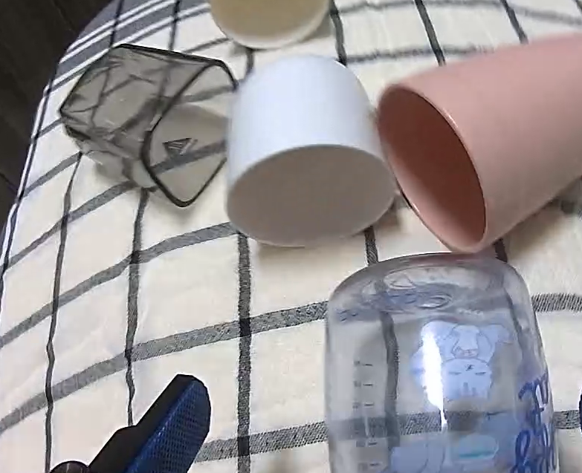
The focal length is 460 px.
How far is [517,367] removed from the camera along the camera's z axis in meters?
0.102

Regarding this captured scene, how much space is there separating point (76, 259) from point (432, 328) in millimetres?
214

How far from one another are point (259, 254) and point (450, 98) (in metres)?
0.115

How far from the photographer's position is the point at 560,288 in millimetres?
170

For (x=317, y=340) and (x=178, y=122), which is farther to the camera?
(x=178, y=122)

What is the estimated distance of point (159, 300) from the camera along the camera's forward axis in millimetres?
220

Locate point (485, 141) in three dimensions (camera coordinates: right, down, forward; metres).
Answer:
(0.062, -0.032, 0.137)

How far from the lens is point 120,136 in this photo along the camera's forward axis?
0.685 ft

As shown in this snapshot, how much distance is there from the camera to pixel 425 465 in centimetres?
9.6

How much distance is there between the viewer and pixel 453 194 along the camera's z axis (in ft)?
0.639

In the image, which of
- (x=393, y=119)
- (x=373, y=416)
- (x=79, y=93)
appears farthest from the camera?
(x=79, y=93)

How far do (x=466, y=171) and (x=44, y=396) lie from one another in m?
0.246

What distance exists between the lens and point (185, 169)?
25.2 centimetres

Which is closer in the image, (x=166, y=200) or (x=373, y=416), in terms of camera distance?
(x=373, y=416)

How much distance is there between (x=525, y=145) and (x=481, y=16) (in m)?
0.169

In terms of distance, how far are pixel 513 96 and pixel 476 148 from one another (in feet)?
0.096

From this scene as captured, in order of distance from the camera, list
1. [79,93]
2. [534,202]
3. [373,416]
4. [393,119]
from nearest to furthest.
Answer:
[373,416], [534,202], [393,119], [79,93]

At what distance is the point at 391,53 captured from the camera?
260 millimetres

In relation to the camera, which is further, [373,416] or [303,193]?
[303,193]

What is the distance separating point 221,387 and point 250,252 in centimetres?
6.5

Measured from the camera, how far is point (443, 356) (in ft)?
0.348

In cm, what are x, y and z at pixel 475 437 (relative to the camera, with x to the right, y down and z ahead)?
(4.2, 4.9, 9.5)

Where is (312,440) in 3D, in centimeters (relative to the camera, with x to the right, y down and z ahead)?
(0.6, 8.1, 17.1)
